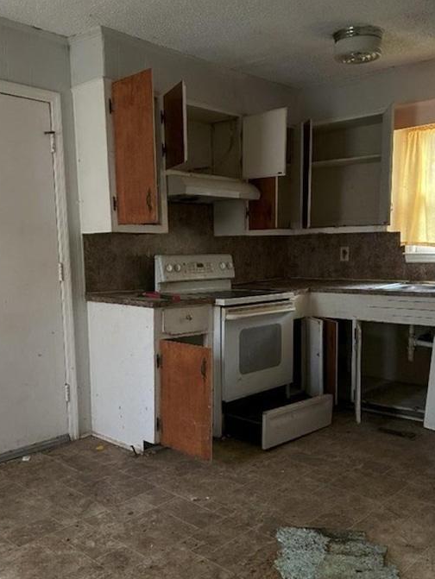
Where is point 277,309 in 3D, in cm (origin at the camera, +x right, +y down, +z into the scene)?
(38, 13, 339)

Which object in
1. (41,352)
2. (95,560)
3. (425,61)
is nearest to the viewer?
(95,560)

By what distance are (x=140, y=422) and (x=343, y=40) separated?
8.00ft

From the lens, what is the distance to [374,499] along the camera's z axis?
243 cm

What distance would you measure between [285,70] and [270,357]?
201cm

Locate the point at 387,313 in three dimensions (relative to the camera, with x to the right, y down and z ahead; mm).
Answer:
(1053, 152, 3348)

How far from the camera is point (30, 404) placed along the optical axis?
3023mm

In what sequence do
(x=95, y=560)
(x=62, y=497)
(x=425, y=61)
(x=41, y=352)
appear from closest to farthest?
(x=95, y=560), (x=62, y=497), (x=41, y=352), (x=425, y=61)

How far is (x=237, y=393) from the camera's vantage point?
10.5ft

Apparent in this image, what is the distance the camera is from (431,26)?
3039 mm

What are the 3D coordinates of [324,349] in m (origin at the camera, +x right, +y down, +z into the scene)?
(0.72, 0.40, 3.58)

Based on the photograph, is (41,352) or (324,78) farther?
(324,78)

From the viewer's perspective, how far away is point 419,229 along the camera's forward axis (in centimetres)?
379

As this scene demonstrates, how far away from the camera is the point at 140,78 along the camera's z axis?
2839 millimetres

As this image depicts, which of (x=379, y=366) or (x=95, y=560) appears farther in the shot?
(x=379, y=366)

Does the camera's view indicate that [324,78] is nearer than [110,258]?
No

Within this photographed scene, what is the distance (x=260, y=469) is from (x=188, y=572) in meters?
0.94

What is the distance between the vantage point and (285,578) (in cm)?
184

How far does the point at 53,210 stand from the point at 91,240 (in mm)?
291

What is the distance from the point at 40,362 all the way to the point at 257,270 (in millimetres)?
1943

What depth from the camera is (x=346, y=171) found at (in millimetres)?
4158

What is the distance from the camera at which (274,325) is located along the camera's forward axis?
343cm

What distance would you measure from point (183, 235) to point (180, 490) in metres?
1.82
